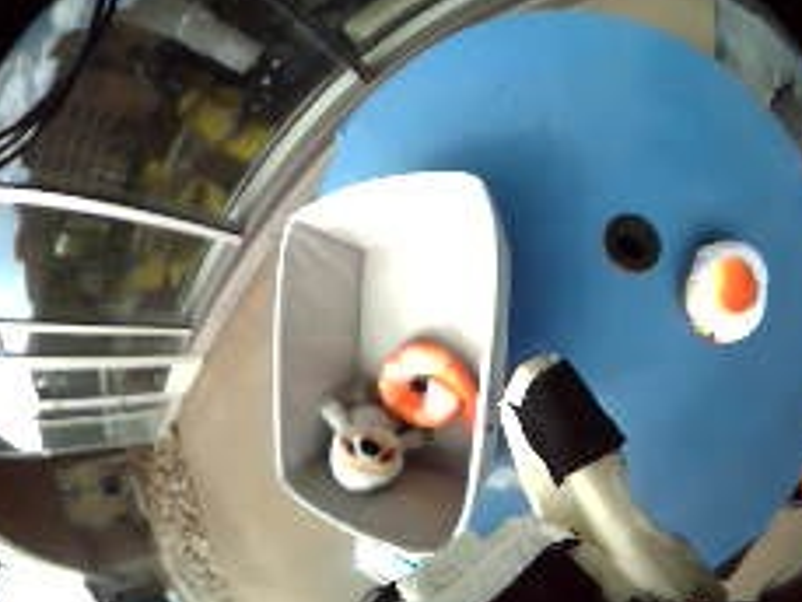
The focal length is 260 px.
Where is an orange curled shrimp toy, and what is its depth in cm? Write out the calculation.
Position in the image: (429, 386)
Edges: (427, 341), (427, 428)
Apparent size = 428 - 341 = 87 px
True size ≈ 11.3 cm
Depth = focal length · true size / apparent size = 260 · 11.3 / 87 = 33.8 cm
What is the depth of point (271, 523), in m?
1.82
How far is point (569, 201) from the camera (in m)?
0.28
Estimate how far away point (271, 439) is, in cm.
173.6
